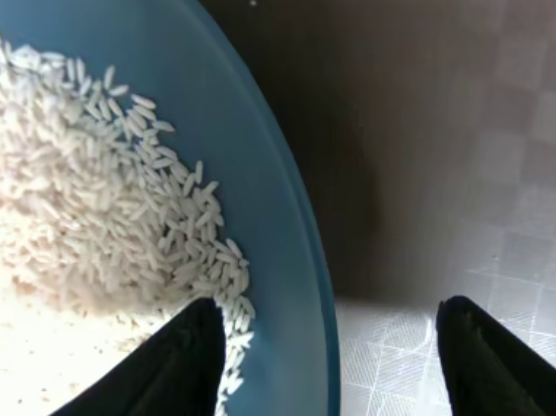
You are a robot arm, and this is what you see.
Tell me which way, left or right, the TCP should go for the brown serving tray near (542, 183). right
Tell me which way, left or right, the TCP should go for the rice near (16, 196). left
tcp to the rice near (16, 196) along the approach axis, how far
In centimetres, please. approximately 3.9 cm
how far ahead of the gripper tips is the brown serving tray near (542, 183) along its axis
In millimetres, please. approximately 37 mm
